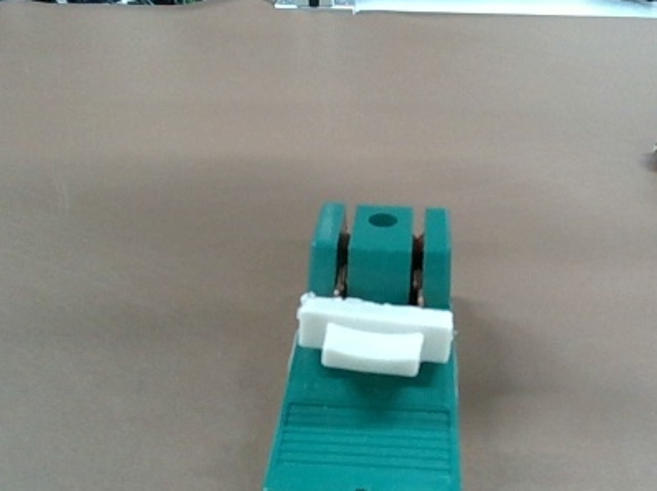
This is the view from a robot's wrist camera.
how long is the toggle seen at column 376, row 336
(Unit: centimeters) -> It comes to about 3.7 cm.
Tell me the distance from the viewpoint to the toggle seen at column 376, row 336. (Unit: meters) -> Approximately 0.155 m.
